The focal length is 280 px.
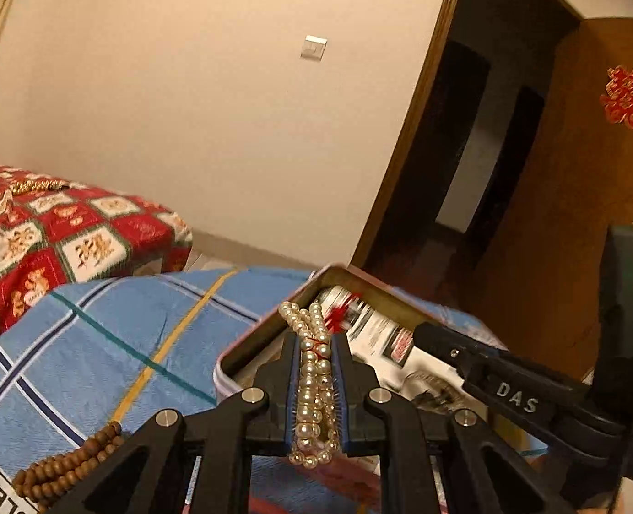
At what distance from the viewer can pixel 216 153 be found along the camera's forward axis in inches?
43.82

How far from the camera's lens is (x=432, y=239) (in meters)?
2.764

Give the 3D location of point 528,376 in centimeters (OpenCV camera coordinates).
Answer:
(8.1, 4.4, 7.7)

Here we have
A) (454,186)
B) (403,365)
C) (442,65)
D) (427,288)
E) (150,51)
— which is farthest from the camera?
(454,186)

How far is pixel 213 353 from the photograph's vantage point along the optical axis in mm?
181

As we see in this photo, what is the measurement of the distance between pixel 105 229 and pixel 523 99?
350.1 cm

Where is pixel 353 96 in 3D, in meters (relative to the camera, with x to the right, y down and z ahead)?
(0.148, -0.641, 0.987)

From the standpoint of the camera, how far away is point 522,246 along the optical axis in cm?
116.1

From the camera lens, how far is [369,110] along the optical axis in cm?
101.0

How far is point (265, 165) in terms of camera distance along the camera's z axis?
1139mm

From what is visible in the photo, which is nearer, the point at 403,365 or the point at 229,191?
the point at 403,365

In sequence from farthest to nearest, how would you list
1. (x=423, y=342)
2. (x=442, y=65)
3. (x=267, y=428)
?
(x=442, y=65), (x=423, y=342), (x=267, y=428)

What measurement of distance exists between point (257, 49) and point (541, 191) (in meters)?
1.467

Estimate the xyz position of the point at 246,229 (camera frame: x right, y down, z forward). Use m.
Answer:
(-0.325, -0.130, 1.289)

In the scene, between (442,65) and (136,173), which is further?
(442,65)

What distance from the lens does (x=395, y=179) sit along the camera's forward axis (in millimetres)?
1143

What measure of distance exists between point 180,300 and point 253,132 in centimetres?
103.7

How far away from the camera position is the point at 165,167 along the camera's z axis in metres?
1.140

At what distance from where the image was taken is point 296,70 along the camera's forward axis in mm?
942

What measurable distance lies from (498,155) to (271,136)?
8.483 ft

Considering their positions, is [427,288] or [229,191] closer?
[229,191]

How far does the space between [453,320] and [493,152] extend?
2.983 metres

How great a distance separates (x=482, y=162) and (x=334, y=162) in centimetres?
225.1
